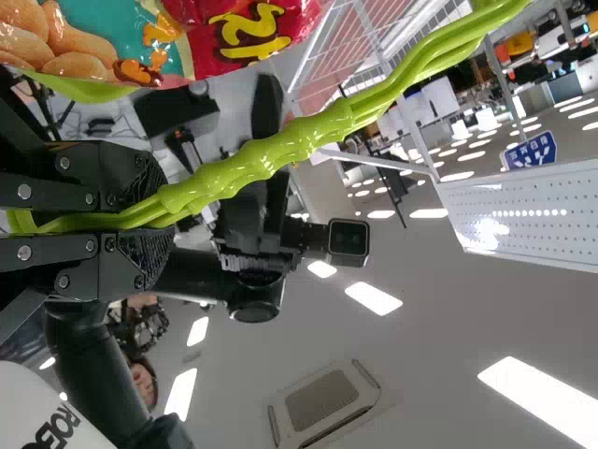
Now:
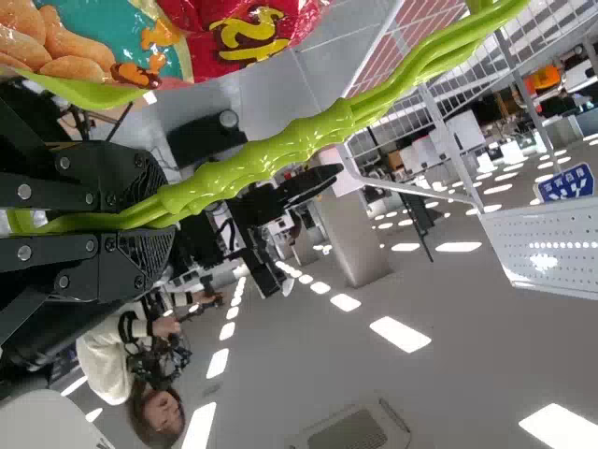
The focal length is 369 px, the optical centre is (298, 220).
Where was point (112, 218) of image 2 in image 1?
on the gripper
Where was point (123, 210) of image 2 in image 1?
on the gripper
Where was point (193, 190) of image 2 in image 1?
moved
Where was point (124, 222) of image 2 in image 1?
on the gripper
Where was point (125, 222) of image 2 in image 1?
on the gripper
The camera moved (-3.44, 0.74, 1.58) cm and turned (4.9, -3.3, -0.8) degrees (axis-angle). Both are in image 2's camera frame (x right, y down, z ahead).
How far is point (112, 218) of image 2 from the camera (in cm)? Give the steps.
Match in image 1: it moves with the camera, so can't triangulate
Depth by eye ≈ 15.9 cm
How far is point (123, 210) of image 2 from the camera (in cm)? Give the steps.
Match in image 1: it moves with the camera, so can't triangulate
Depth by eye ≈ 16.5 cm
